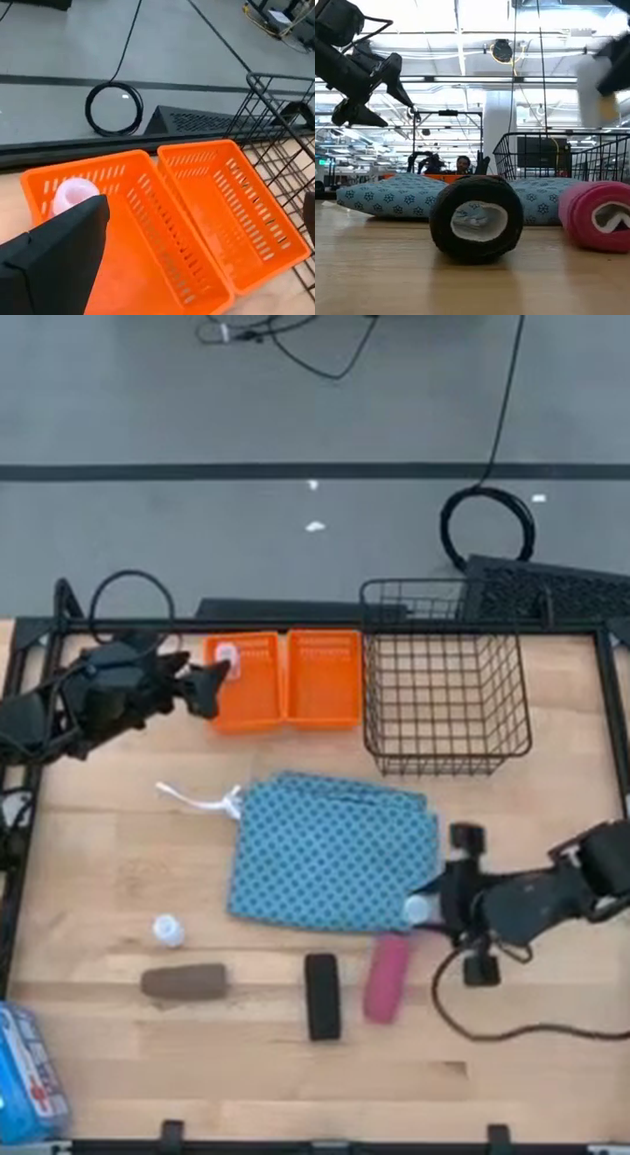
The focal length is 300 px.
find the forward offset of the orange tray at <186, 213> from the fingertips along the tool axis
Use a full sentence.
The fingertips would draw level with the orange tray at <186, 213> after a forward move of 14.8 centimetres.
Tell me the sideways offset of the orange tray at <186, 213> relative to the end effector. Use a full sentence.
With respect to the gripper tips, the lateral displacement of the orange tray at <186, 213> is 0.4 centimetres left.
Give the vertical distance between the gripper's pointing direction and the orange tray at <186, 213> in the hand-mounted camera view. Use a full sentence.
In the eye-in-hand camera, the up/down gap between the gripper's aim and the orange tray at <186, 213> is 9.6 centimetres down.
